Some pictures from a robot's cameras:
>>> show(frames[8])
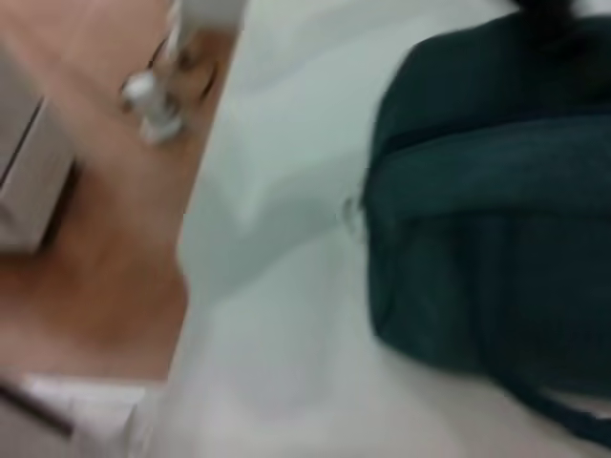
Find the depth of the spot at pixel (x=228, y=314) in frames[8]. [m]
Close to 0.43 meters.

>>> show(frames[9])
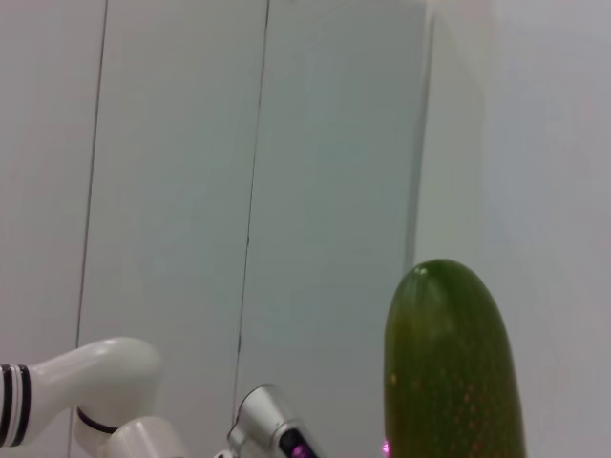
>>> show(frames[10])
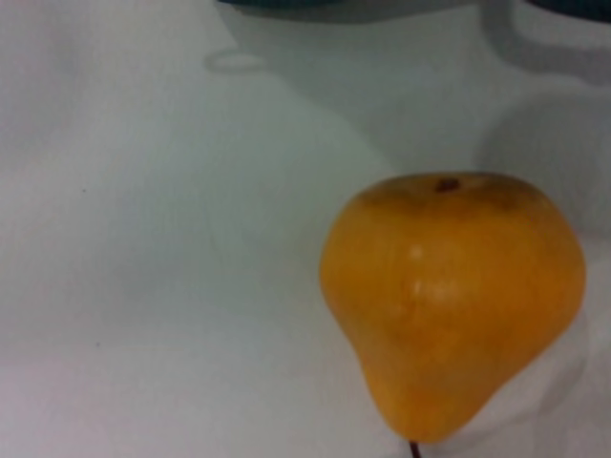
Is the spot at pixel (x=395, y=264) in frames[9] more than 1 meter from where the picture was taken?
Yes.

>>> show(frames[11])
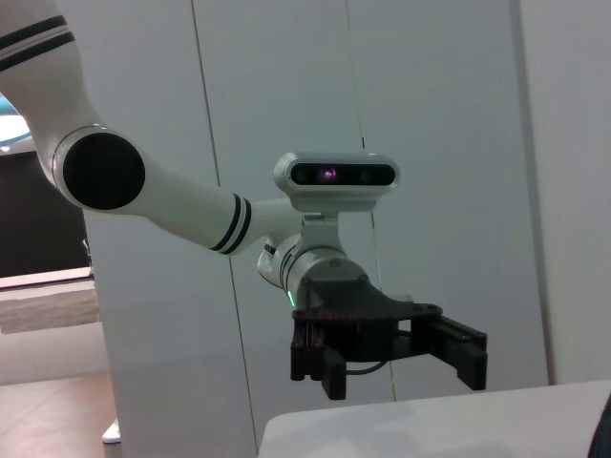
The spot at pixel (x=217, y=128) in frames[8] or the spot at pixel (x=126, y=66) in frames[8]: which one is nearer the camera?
It looks like the spot at pixel (x=217, y=128) in frames[8] is nearer.

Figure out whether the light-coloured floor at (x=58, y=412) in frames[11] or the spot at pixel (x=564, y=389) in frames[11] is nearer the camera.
The nearer one is the spot at pixel (x=564, y=389) in frames[11].

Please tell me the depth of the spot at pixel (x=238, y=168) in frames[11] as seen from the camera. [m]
I'd estimate 1.51 meters.

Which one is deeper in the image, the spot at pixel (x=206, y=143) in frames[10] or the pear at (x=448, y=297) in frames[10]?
The spot at pixel (x=206, y=143) in frames[10] lies farther out.

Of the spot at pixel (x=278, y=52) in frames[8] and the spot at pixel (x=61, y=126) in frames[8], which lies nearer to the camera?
The spot at pixel (x=278, y=52) in frames[8] is closer.

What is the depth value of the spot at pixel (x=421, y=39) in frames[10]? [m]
Estimated at 0.22 meters.

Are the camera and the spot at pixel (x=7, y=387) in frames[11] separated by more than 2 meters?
Yes.

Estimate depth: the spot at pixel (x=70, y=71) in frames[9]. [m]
It's roughly 1.40 meters from the lens.

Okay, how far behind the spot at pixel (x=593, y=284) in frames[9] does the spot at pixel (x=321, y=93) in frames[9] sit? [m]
0.79 meters behind.

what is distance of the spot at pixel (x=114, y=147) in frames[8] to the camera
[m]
1.70 meters, roughly.

